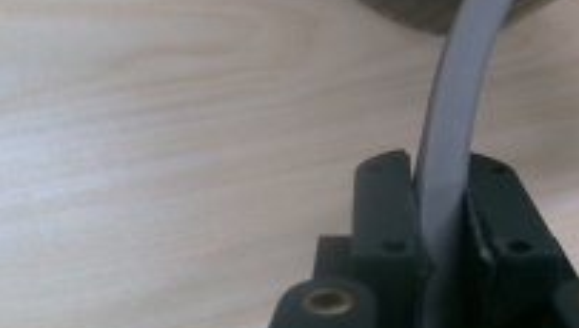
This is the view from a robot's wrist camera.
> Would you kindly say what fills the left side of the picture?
It is a pale surface with a wood-grain pattern.
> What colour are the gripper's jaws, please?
Black or very dark grey
> Out of the spot at (383,303) and the spot at (9,35), which is closer in? Answer in JSON.
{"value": "spot at (383,303)"}
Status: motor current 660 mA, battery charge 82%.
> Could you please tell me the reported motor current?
660 mA
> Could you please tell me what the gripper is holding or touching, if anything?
It is holding a long, slightly curved grey strip between its jaws.
